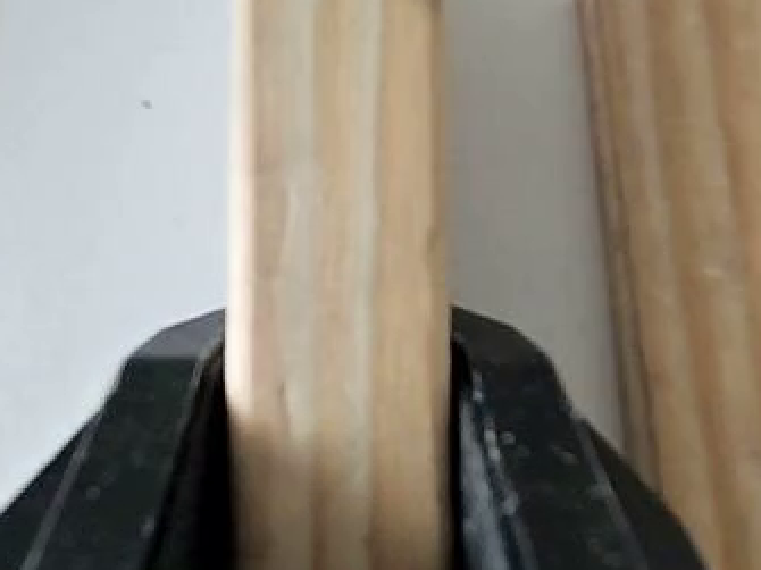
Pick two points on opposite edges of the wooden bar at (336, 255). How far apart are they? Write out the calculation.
True size ≈ 2.1 cm
Opposite edges: (232, 255), (444, 255)
Apparent size = 444 - 232 = 212 px
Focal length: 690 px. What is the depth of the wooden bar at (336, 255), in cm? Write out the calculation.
Distance from the camera = focal length · true size / apparent size = 690 · 2.1 / 212 = 6.8 cm
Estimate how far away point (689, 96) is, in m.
0.102
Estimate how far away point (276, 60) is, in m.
0.073
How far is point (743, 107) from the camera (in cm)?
10.1
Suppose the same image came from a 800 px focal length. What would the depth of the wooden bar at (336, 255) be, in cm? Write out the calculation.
Distance from the camera = focal length · true size / apparent size = 800 · 2.1 / 212 = 7.9 cm
